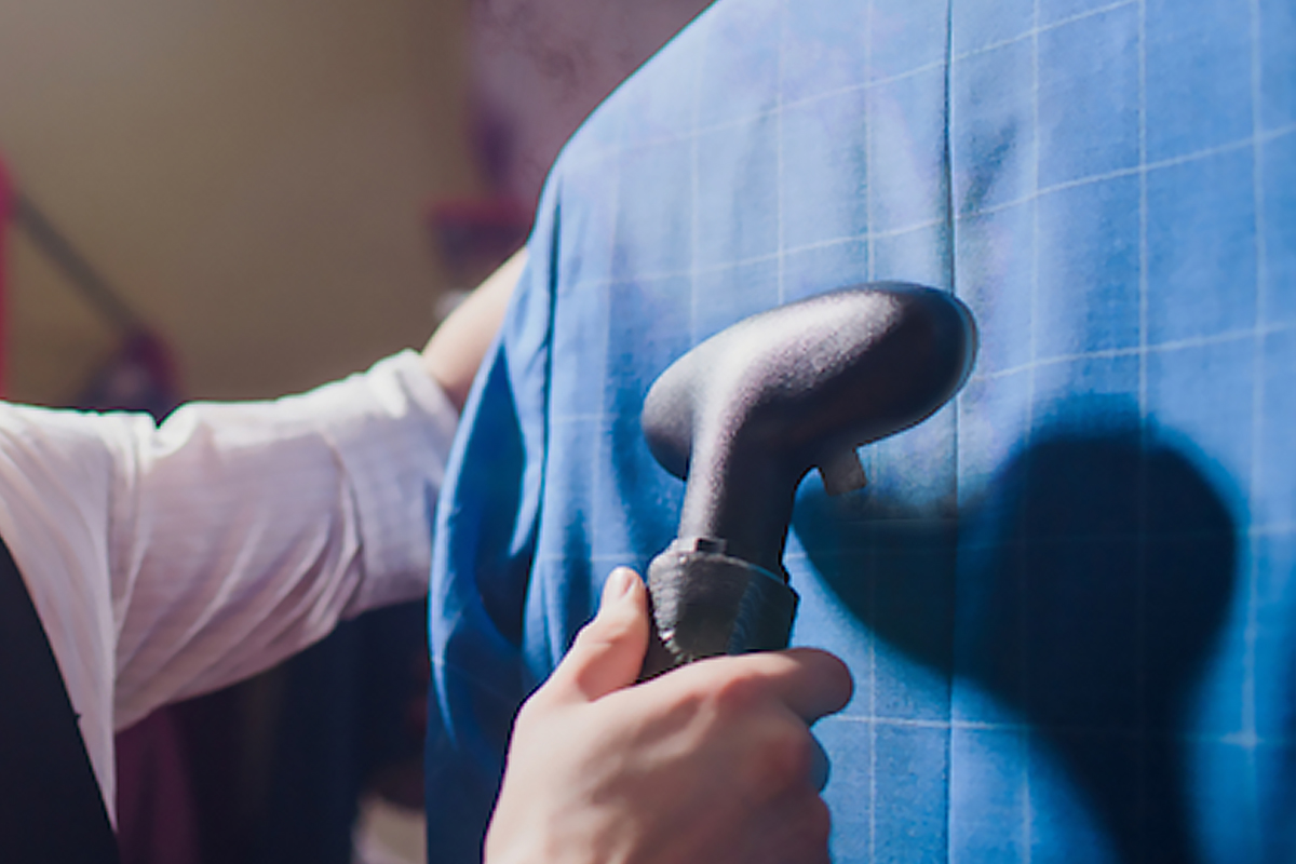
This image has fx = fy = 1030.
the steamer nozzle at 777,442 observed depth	403 mm
